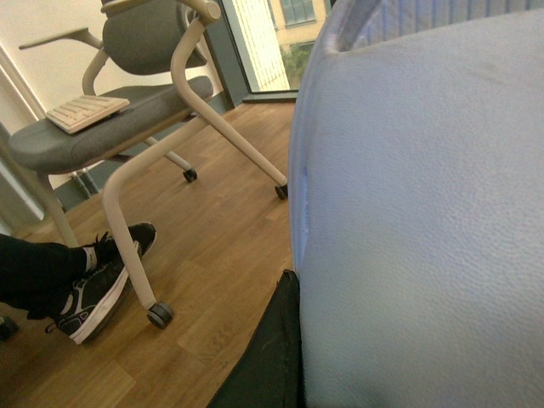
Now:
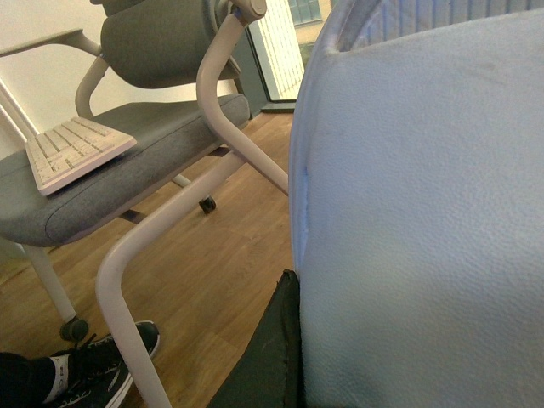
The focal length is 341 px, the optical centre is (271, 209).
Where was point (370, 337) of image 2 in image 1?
moved
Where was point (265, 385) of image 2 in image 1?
on the gripper
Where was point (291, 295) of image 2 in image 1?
on the gripper
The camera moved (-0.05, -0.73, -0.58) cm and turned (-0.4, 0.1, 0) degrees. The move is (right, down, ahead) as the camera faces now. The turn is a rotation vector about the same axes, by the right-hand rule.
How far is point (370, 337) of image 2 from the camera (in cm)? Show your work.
In image 1: it moved, so can't triangulate
Depth by eye ~ 6.6 cm
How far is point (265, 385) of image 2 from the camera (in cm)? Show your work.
In image 1: it moves with the camera, so can't triangulate
Depth by eye ~ 6.0 cm
